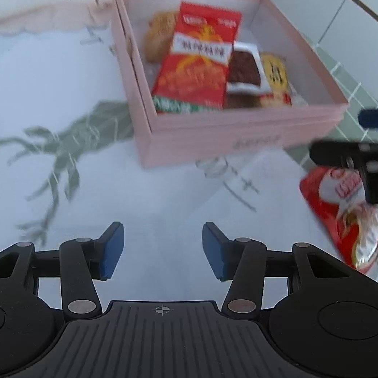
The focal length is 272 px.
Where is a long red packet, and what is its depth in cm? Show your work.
Pixel: (196, 68)
Opposite edges: (165, 55), (229, 68)
Span in pixels = sqrt((229 - 165)^2 + (68 - 55)^2) = 65 px
Physical span: about 5.6 cm
Distance from the camera = focal length * physical span / span in pixels = 272 * 5.6 / 65 = 23.4 cm
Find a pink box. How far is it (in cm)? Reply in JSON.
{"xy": [236, 137], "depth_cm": 20.5}
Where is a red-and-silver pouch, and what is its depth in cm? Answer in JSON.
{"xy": [352, 224], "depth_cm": 19.7}
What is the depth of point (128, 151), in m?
0.23
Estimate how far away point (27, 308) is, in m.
0.06
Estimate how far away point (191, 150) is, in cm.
20.9
